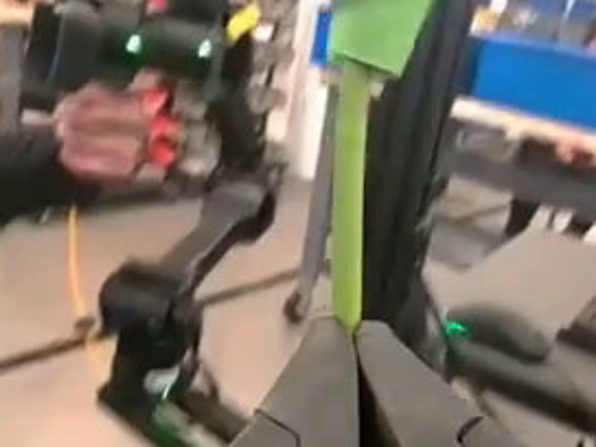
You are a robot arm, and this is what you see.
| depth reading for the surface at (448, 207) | 3.30 m. |
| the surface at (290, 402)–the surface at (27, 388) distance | 2.35 m. |
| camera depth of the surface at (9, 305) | 2.68 m. |
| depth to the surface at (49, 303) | 2.75 m. |
